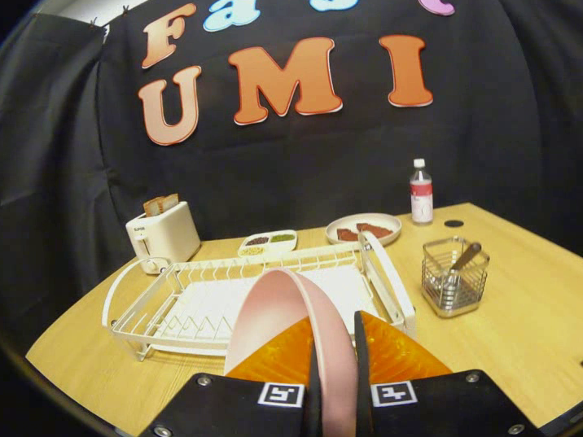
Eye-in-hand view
The direct distance between the surface at (416, 278) and the surface at (374, 148) works out to 502 mm.
The direct distance between the surface at (189, 192) and the surface at (287, 341) works out to 889 mm.
Looking through the camera, the surface at (416, 278) is about 441 mm away.
